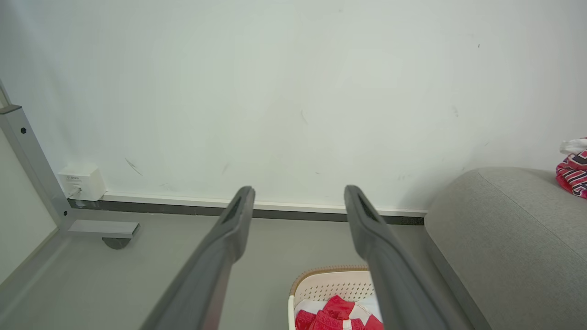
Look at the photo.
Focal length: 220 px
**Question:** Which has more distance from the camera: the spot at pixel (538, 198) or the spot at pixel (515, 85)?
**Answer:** spot at pixel (515, 85)

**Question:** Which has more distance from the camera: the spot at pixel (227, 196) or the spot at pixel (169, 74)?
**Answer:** spot at pixel (227, 196)

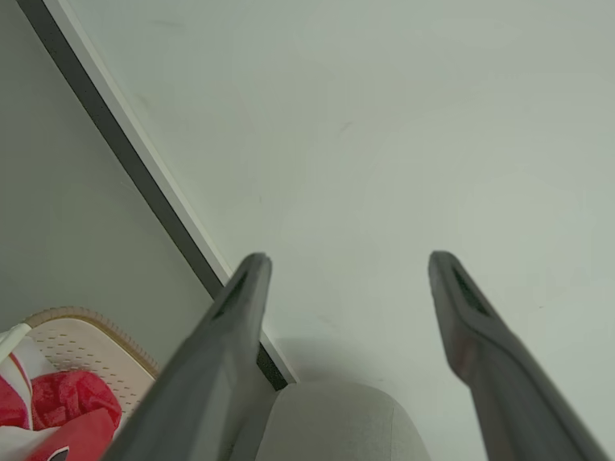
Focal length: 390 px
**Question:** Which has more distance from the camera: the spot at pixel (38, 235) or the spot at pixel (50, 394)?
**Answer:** spot at pixel (38, 235)

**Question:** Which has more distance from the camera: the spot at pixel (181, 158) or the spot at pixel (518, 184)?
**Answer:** spot at pixel (181, 158)

